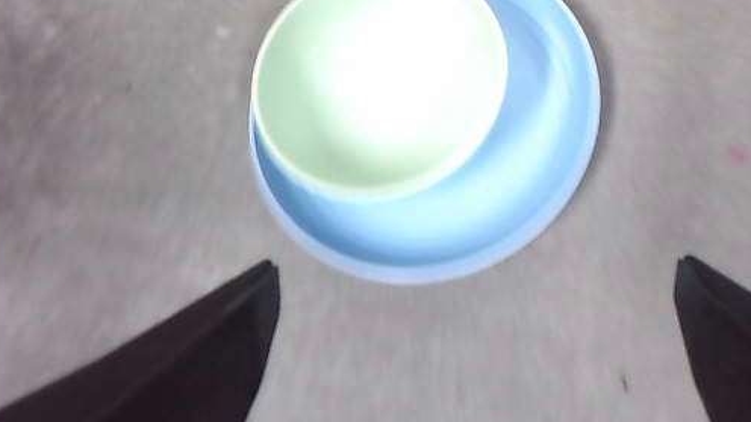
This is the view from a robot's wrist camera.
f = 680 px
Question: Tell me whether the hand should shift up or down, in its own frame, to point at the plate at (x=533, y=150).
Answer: It's down in the gripper's frame.

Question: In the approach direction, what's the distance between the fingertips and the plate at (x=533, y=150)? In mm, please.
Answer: That'd be 252 millimetres.

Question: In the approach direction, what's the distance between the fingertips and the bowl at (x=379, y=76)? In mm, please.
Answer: That'd be 300 millimetres.

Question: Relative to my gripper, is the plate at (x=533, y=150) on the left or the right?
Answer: right

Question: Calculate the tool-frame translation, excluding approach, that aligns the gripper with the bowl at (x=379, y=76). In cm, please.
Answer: Move 6.1 centimetres to the left and 5.7 centimetres down.

